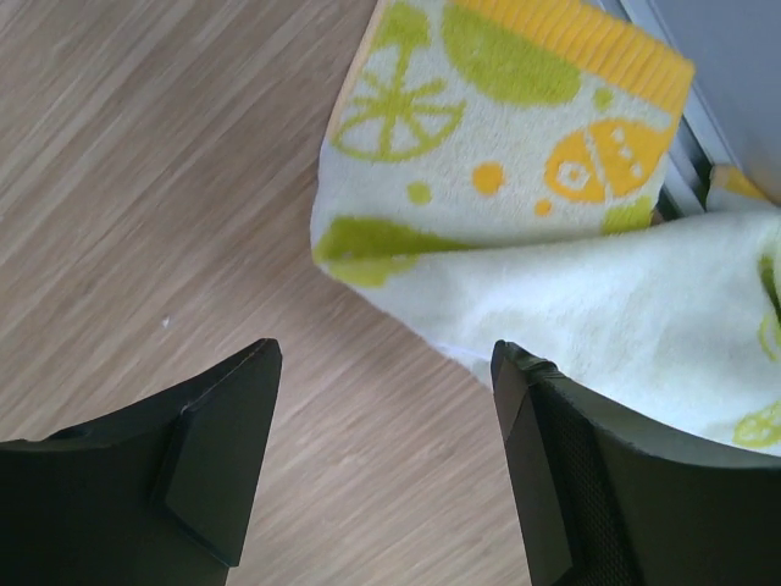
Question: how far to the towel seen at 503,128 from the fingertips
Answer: 9.3 cm

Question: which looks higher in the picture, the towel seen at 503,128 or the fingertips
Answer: the towel seen at 503,128

